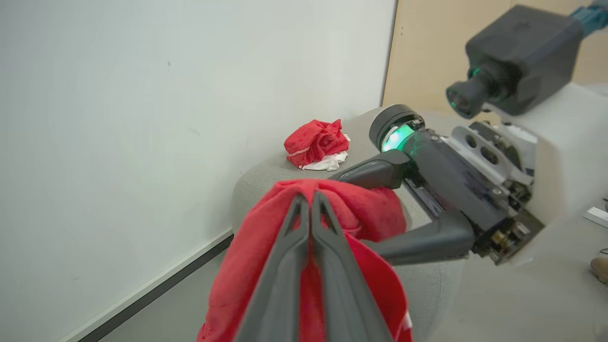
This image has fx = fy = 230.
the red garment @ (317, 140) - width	9.7 cm
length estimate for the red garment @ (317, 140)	15.4 cm
